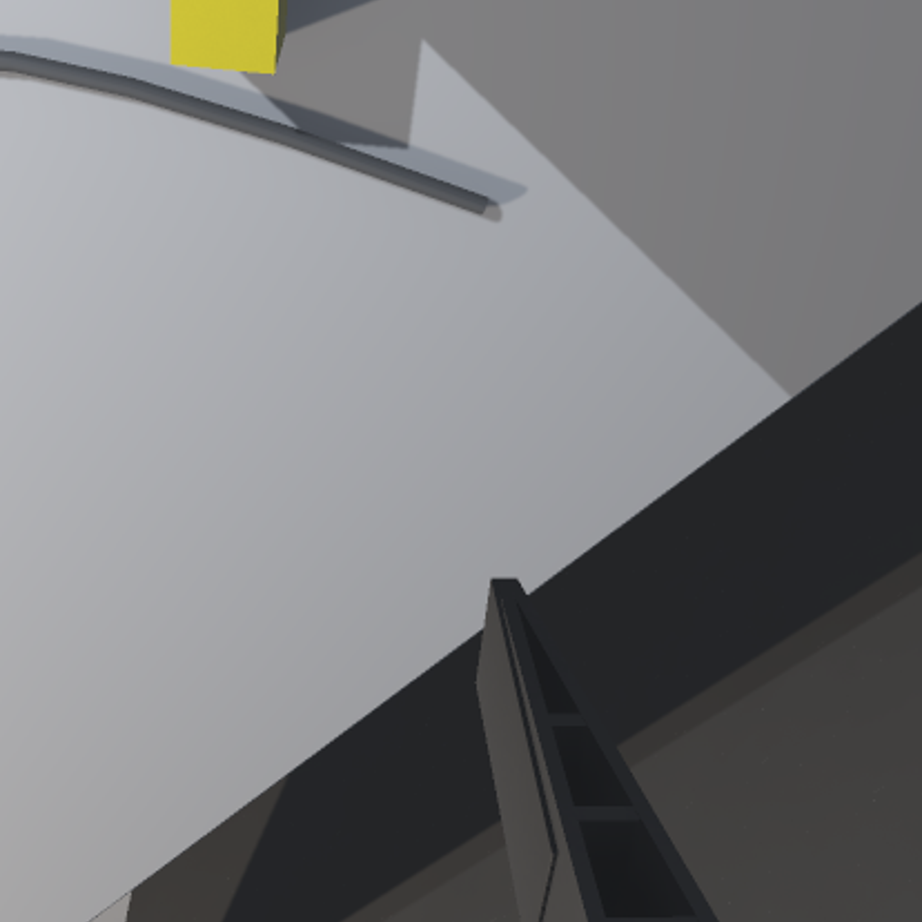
Which of the point at (43, 50) and the point at (18, 776) has the smaller distance to the fingertips? point at (43, 50)
Q: lateral offset of the point at (678, 212) from the end effector's fingertips. In cm, please. Just the number. Count right as positive. 15.3
Along the direction of approach, how far does the point at (678, 212) lie ahead of the tips in cm? Just the number. 24.4
